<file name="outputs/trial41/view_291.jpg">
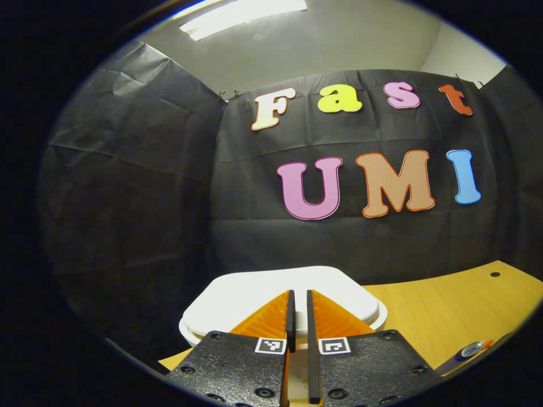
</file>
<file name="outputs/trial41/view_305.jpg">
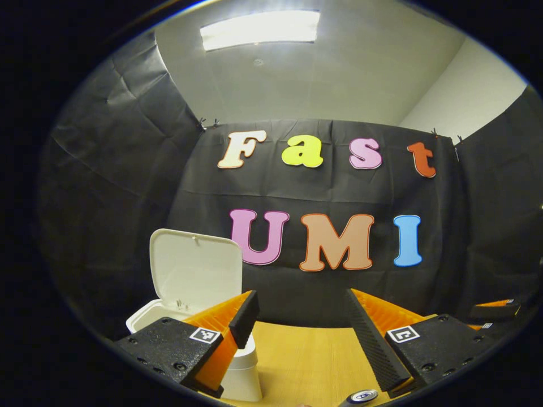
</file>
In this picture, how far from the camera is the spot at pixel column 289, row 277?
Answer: 29.2 inches
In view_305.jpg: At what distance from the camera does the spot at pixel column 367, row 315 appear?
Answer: 3.1 inches
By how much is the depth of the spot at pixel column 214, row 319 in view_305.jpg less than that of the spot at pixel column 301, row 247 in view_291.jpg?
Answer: 27.6 inches
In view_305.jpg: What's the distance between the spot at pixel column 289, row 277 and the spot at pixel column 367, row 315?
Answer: 28.6 inches
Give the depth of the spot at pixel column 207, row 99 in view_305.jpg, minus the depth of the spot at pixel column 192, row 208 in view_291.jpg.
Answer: 44.1 inches
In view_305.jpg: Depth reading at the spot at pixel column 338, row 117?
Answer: 76.9 inches
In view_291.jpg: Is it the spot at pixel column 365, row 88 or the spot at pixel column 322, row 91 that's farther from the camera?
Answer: The spot at pixel column 322, row 91
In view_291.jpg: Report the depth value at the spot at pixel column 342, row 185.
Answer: 28.2 inches
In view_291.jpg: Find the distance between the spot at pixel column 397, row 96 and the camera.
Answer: 22.7 inches
